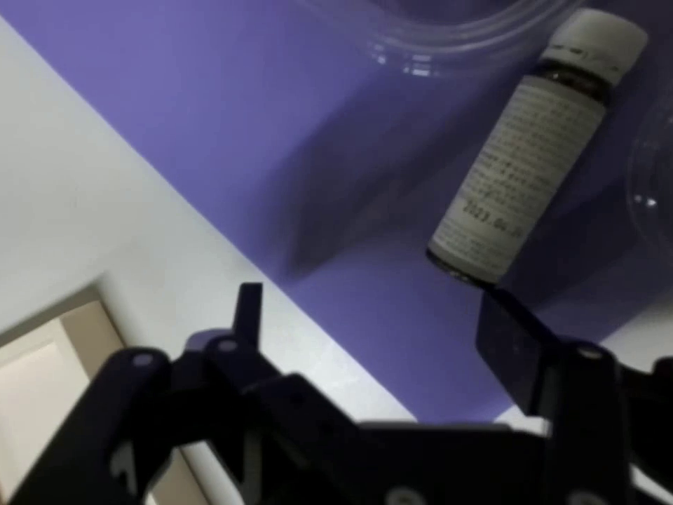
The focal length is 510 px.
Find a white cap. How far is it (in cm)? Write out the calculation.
Position in the image: (599, 43)
Edges: (558, 28), (637, 58)
Apparent size = √((637 − 558)² + (58 − 28)²) = 85 px
Actual size ≈ 2.2 cm
Distance = focal length × actual size / apparent size = 510 × 2.2 / 85 = 13.2 cm
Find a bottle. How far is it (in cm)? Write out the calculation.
Position in the image: (555, 109)
Edges: (498, 121), (571, 167)
Apparent size = √((571 − 498)² + (167 − 121)²) = 86 px
Actual size ≈ 2.4 cm
Distance = focal length × actual size / apparent size = 510 × 2.4 / 86 = 14.2 cm
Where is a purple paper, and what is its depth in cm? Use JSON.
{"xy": [313, 146], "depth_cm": 18.5}
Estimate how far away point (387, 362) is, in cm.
19.2
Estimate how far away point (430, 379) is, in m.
0.189
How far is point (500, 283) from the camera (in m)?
0.174
